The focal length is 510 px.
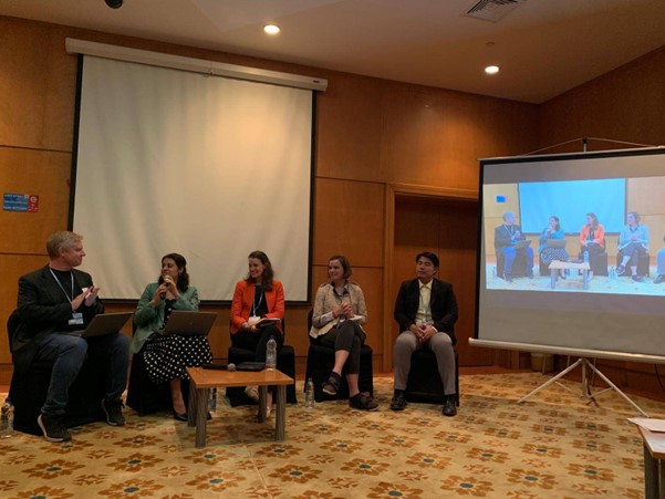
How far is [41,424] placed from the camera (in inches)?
110

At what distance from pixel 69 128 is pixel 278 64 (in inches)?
79.3

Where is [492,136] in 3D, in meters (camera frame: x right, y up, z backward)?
(1.83, 1.29, -5.77)

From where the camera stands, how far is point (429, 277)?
13.4 ft

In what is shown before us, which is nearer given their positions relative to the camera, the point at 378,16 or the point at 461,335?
the point at 378,16

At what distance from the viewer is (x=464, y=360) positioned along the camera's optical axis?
229 inches

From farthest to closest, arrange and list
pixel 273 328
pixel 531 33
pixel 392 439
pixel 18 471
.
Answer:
pixel 531 33
pixel 273 328
pixel 392 439
pixel 18 471

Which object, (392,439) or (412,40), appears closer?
(392,439)

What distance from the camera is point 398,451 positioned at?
9.06ft

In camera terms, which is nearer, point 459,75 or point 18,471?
point 18,471

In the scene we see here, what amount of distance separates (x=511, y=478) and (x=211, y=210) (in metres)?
3.32

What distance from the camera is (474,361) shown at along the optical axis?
19.1 feet

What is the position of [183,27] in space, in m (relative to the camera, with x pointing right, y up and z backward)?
(-1.29, 1.91, -4.35)

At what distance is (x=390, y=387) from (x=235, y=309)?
154cm

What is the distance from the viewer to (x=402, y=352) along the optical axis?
3.81 m

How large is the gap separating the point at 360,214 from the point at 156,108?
2.17 metres

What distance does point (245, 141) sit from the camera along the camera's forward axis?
15.8 ft

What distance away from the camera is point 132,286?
440 cm

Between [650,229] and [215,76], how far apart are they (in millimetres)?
3845

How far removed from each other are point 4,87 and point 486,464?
4.58 m

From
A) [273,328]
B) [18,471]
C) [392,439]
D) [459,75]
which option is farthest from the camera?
[459,75]

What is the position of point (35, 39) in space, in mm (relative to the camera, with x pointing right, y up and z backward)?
(-2520, 1786, -4294)

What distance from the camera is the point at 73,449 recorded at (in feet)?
8.70
